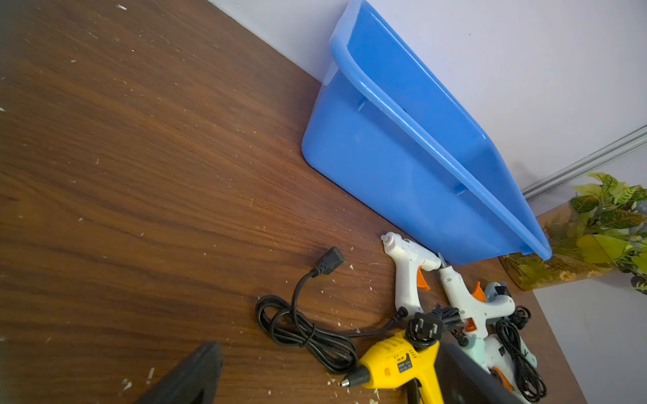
The depth of the point at (82,299) is 5.2 in.
The point at (278,167) lies at roughly 10.7 in from the camera.
distance from the point at (86,329) to the point at (144,30) is roughly 11.5 in
The camera sees the point at (408,172) at a depth of 10.4 in.
